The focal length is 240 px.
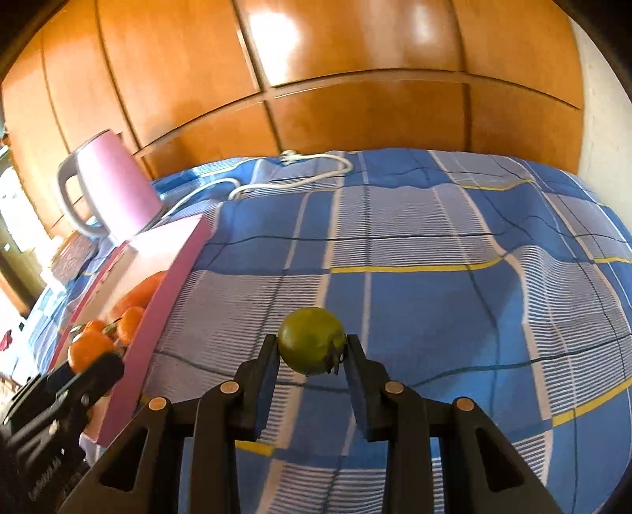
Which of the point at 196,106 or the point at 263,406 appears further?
the point at 196,106

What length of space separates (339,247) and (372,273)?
0.167 feet

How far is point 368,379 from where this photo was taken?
0.273 feet

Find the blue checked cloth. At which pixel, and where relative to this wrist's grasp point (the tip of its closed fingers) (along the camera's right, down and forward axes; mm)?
[434, 300], offset (94, -18, 41)

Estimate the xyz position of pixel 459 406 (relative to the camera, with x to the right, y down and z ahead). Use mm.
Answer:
(50, 44, 62)

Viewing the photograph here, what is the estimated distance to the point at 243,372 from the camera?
0.287ft

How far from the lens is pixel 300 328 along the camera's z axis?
109mm

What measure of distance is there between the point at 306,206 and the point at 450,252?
17.8 centimetres

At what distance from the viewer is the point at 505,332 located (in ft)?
0.397

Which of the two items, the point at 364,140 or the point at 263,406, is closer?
the point at 263,406

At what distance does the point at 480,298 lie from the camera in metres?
0.157

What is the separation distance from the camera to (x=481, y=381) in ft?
0.357

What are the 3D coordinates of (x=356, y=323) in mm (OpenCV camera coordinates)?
(33, 34, 173)

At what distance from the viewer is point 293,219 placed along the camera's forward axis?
286 millimetres

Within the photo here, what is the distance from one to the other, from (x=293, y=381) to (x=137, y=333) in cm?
14.0

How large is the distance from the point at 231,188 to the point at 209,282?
0.851 feet

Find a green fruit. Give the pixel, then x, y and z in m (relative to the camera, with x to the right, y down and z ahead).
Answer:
[310,340], at (0.000, 0.029, 0.106)

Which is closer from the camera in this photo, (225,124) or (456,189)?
(456,189)

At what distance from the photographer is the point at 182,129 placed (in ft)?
1.410
